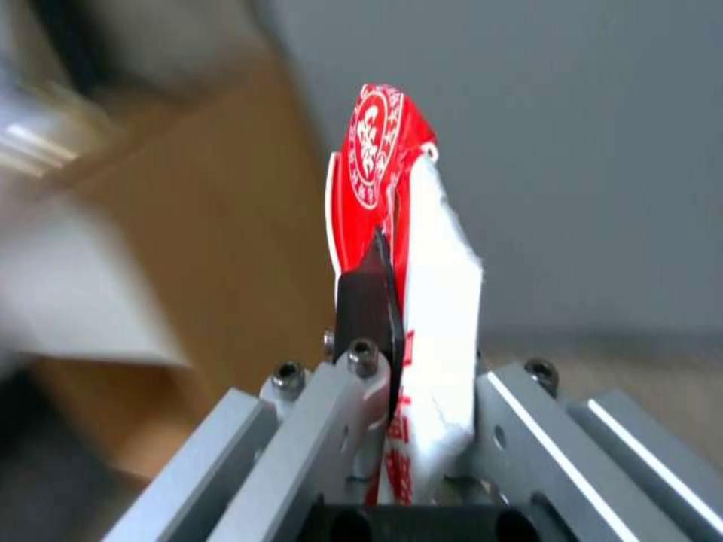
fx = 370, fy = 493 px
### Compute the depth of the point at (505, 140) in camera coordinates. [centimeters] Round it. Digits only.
44

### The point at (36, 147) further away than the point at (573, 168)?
Yep.

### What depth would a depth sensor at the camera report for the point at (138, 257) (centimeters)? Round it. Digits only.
32

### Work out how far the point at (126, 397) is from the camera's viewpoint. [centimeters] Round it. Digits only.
66

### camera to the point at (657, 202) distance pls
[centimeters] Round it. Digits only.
40

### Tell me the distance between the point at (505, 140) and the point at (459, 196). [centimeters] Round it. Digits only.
8

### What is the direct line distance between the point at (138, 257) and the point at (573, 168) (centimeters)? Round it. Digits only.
46

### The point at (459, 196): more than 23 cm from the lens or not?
Yep.

